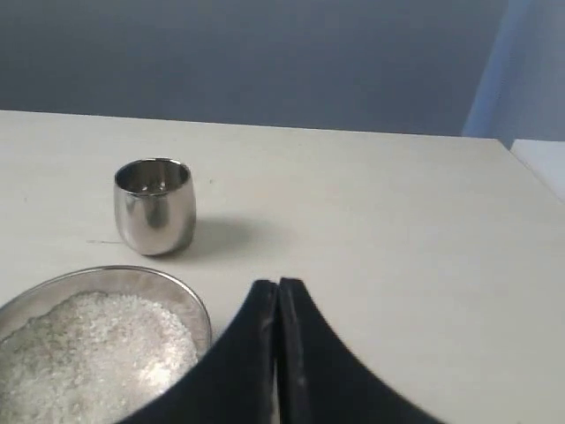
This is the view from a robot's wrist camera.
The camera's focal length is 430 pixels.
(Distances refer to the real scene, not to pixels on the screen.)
The distance separating the point at (237, 226) and the point at (391, 292) is roughly 0.17 m.
The point at (369, 203) appears at a camera distance of 0.52 m.
Checking the point at (481, 241) against the point at (280, 104), the farther from the camera turns out to be the point at (280, 104).
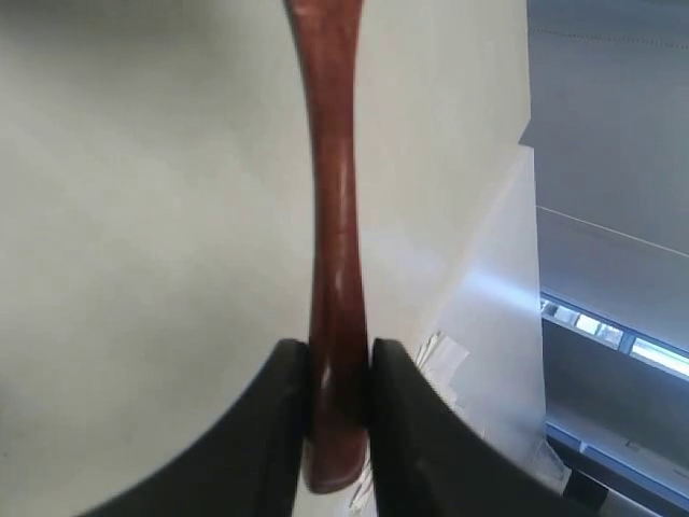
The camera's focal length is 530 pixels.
The distance separating the point at (115, 235) and the point at (43, 404) is roughly 0.07 m.
The point at (43, 404) appears at a camera distance of 0.19 m.
Checking the point at (435, 375) against the point at (115, 235), the farther from the camera turns out to be the point at (435, 375).
